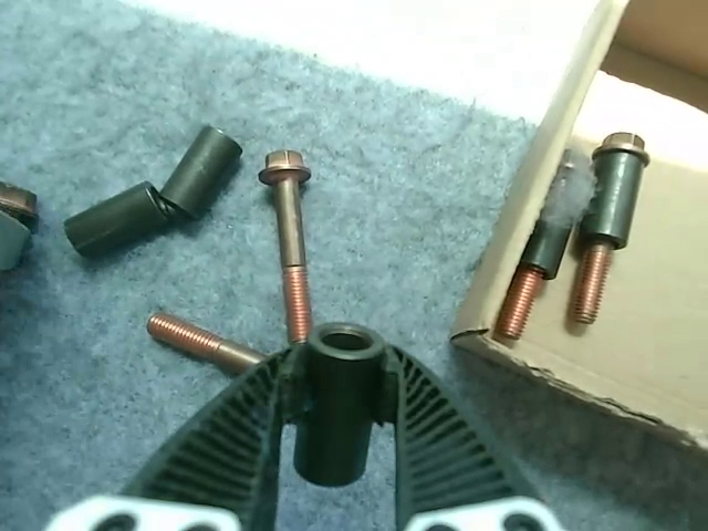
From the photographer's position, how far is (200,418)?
9.5 cm

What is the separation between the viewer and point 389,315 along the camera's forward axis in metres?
0.193

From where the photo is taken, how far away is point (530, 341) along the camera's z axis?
19.1cm

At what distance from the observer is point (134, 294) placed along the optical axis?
0.194 m

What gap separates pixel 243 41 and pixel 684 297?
210mm

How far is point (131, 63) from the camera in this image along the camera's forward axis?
215mm

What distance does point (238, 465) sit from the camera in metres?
0.086

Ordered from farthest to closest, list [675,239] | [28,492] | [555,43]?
[555,43] → [675,239] → [28,492]

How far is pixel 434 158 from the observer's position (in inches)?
8.18

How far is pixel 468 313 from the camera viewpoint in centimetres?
16.5

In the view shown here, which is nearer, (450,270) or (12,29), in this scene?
(450,270)

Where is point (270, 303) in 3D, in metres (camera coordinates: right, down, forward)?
(-0.037, 0.014, 0.193)

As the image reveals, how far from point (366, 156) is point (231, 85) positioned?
0.066 m

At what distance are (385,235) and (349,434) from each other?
0.097m

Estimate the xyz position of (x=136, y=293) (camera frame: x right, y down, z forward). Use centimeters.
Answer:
(-8.9, 1.1, 19.4)

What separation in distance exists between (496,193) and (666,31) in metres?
0.094

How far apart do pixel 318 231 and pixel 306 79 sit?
6.8cm

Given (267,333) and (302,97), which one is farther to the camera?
(302,97)

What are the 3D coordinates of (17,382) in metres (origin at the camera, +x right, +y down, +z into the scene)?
(-0.130, 0.043, 0.186)

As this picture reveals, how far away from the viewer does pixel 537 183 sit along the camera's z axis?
0.498ft

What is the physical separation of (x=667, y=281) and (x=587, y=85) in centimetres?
8.8

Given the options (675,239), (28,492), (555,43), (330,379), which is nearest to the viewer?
(330,379)
